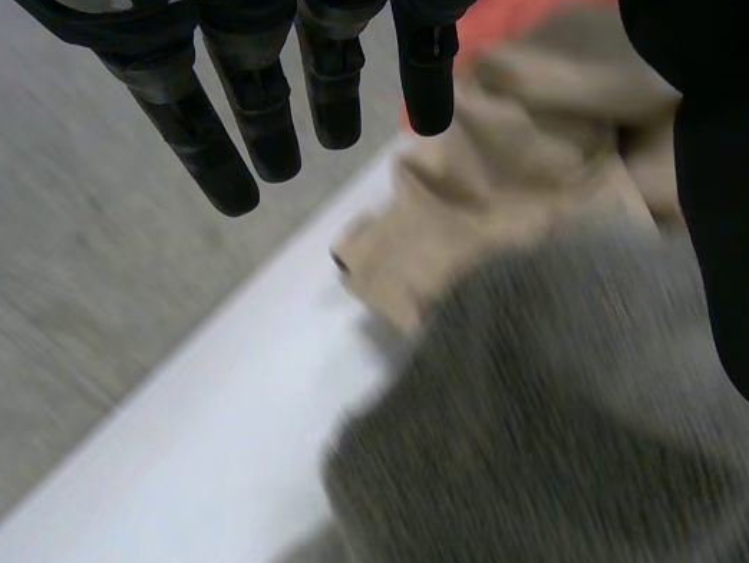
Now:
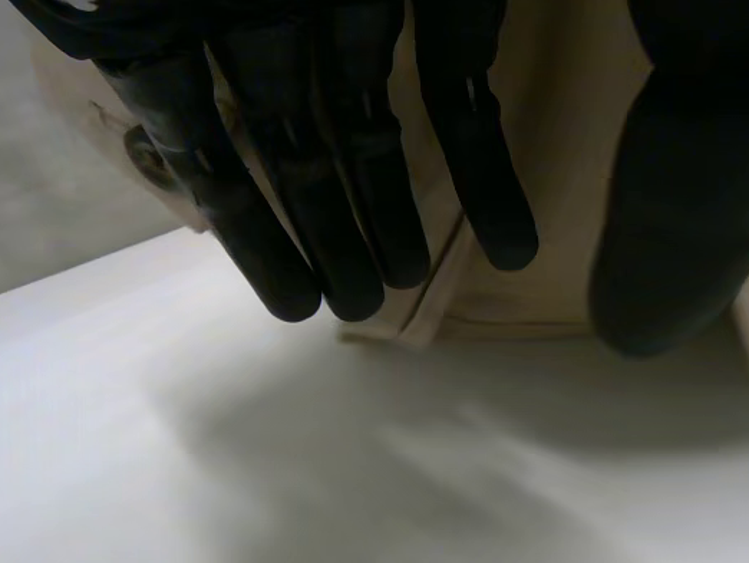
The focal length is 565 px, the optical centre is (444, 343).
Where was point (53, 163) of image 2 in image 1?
[78, 287]
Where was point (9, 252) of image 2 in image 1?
[74, 379]
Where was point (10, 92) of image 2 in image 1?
[21, 241]
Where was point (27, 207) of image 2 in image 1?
[73, 335]
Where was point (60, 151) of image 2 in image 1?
[80, 275]
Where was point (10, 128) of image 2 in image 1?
[34, 272]
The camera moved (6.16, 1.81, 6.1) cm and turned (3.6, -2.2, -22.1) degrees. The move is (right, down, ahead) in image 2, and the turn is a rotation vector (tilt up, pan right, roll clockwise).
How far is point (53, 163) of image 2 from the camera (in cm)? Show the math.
Same point in image 1: (78, 287)
Lens distortion: small
Without the rotation = (78, 287) rotated by (-3.6, 2.2, 22.1) degrees = (151, 198)
Parallax in x = 151 − 53 = 98 px
Pixels from centre = 151 − 444 = -293 px
Depth = (focal length × move right − pixels from centre × move ahead) / parallax = (565 × 6.16 − (-293) × 6.1) / 98 = (3480.4 − (-1787.3)) / 98 = 5267.7 / 98 = 53.8 cm
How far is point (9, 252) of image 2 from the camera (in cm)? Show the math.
Same point in image 1: (74, 379)
Lens distortion: small
Without the rotation = (74, 379) rotated by (-3.6, 2.2, 22.1) degrees = (111, 278)
Parallax in x = 111 − 9 = 102 px
Pixels from centre = 111 − 444 = -333 px
Depth = (focal length × move right − pixels from centre × move ahead) / parallax = (565 × 6.16 − (-333) × 6.1) / 102 = (3480.4 − (-2031.3)) / 102 = 5511.7 / 102 = 54.0 cm
